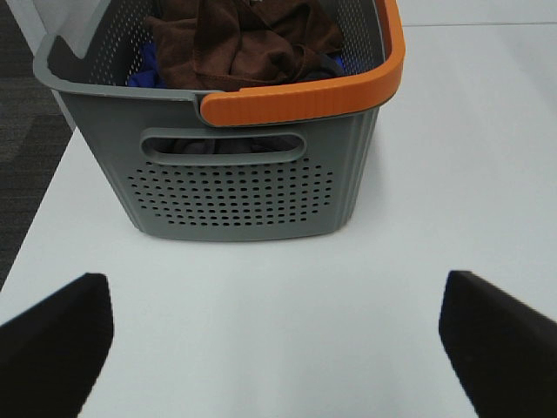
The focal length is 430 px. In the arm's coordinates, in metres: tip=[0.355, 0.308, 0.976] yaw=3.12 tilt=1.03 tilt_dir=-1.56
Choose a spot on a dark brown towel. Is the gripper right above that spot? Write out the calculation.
Dark brown towel: pixel (248, 39)
Going straight down, the gripper lands: below the picture
Error right in the picture ≈ -0.033 m
Error up in the picture ≈ 0.355 m
Picture right, in the arm's axes = (cos(yaw), sin(yaw)) = (cos(3.12), sin(3.12)) = (-1.000, 0.022)
Picture up, in the arm's axes = (-sin(yaw), cos(yaw)) = (-0.022, -1.000)
Move = error right × picture right + error up × picture up = -0.033 × (-1.000, 0.022) + 0.355 × (-0.022, -1.000) = (0.025, -0.356) m
New position = tip + move = (0.355, 0.308) + (0.025, -0.356) = (0.380, -0.048) m
Distance to move = √(0.025² + (-0.356)²) = 0.357 m
Lined up (within 0.02 m)? 0.357 ≥ 0.02, so no
